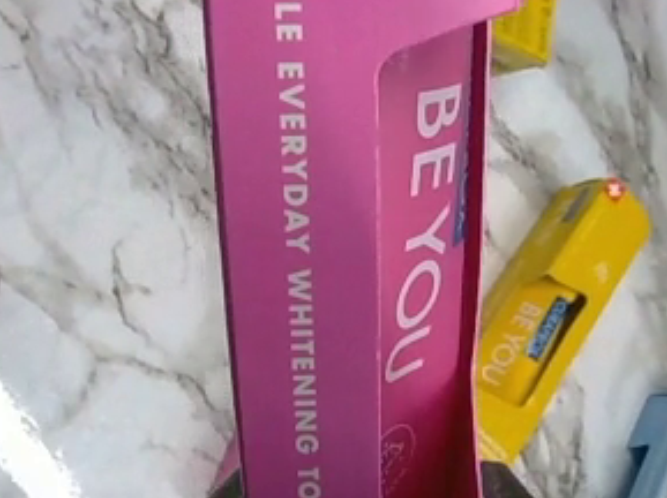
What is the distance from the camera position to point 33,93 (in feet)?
1.005

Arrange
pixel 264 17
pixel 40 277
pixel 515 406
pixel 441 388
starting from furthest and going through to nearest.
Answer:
pixel 515 406 > pixel 40 277 > pixel 441 388 > pixel 264 17

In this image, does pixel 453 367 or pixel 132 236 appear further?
pixel 132 236

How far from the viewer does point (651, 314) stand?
478 mm

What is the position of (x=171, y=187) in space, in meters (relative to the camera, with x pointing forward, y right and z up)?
(0.330, -0.056, 0.021)

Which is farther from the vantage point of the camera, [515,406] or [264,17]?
[515,406]

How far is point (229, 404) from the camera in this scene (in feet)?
1.098

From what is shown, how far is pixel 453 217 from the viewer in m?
0.122

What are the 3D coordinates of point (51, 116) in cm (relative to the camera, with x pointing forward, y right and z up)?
(30.9, -9.0, 4.2)

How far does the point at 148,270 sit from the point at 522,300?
0.163 metres

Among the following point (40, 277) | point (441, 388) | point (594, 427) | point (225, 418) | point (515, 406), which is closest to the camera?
point (441, 388)

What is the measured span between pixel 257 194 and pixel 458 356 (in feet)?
0.140

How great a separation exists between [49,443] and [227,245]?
0.727 feet

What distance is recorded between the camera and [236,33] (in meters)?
0.097

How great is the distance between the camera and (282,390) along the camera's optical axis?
0.106 metres

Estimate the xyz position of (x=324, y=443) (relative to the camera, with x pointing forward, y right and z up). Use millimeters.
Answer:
(108, -1, -24)

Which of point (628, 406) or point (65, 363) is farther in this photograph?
point (628, 406)

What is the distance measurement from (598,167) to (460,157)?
36.2 centimetres

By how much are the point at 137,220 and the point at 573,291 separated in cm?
19.0

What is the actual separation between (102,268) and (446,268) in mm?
212

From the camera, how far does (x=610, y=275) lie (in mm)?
403

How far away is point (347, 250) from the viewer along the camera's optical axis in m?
0.103

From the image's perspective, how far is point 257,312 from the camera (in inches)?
4.08
